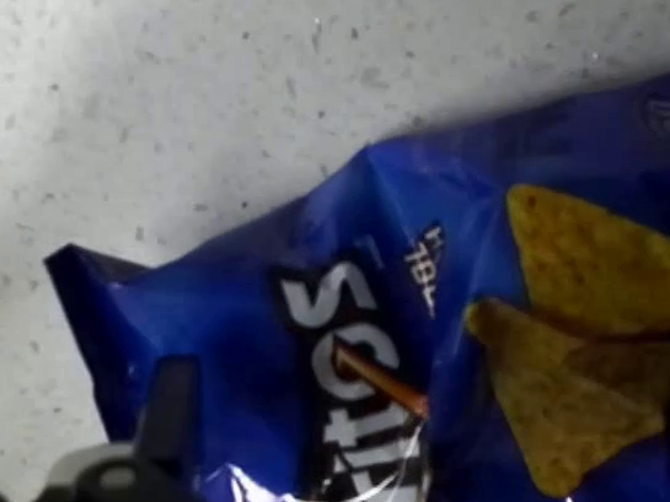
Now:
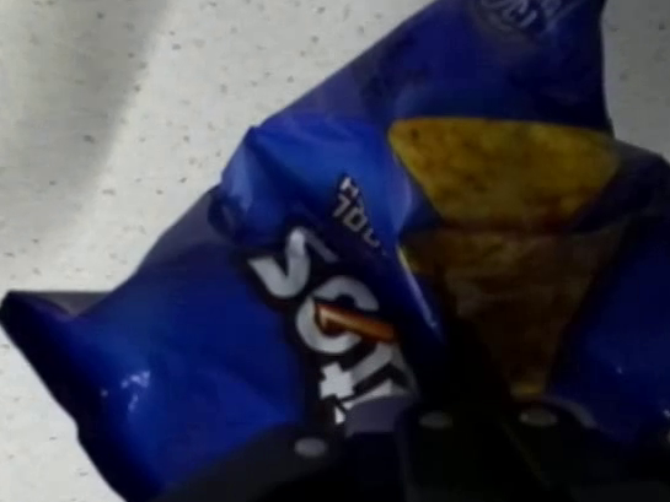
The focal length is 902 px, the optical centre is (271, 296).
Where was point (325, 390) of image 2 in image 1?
moved
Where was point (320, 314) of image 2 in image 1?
moved
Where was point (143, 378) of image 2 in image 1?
moved
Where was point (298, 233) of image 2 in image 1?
moved
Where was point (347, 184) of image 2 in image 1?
moved
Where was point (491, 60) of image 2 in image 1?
moved
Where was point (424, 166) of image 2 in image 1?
moved
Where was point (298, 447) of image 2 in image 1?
on the gripper
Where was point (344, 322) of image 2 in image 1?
moved
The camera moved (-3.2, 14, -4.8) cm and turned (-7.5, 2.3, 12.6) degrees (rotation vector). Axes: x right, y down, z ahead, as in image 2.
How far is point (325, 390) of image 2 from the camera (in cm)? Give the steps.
In image 1: it moved, so can't triangulate
Estimated depth ≈ 14.6 cm
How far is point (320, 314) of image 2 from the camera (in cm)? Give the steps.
In image 1: it moved, so can't triangulate
Estimated depth ≈ 14.8 cm
